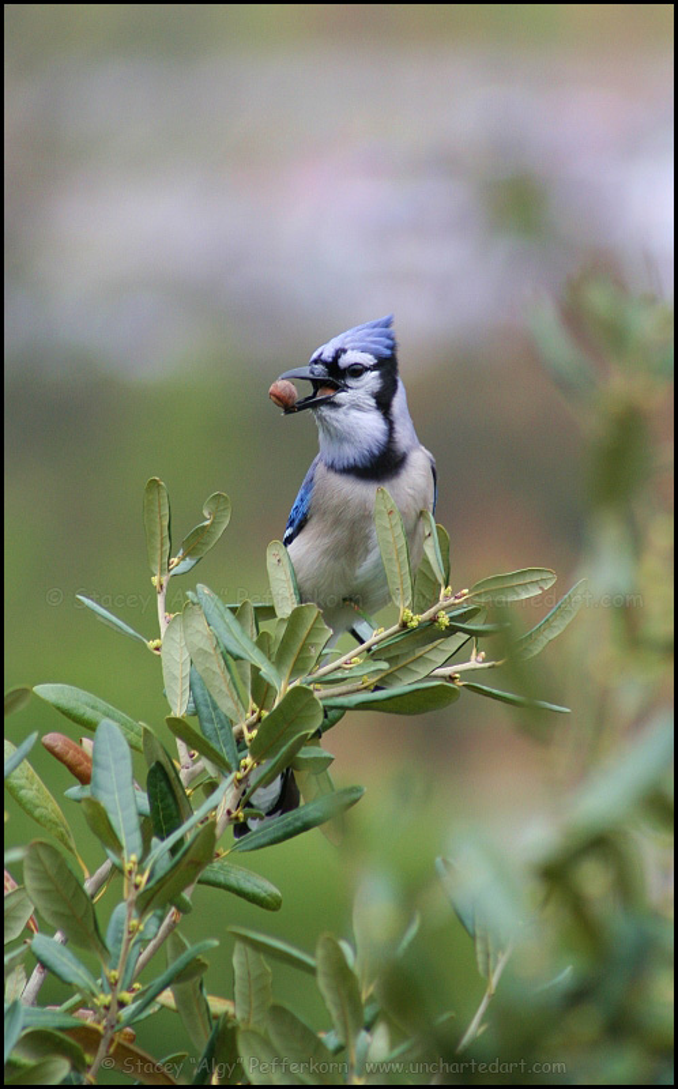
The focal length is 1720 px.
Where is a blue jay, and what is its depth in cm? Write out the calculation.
Location: (349, 494)
Edge pixels: (292, 809), (381, 319)
Apparent size = √((381 - 292)² + (809 - 319)²) = 498 px
True size ≈ 24.0 cm
Distance = focal length × true size / apparent size = 1720 × 24.0 / 498 = 82.9 cm
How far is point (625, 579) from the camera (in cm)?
39.4
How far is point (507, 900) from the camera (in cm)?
38.6
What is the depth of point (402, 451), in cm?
84.3
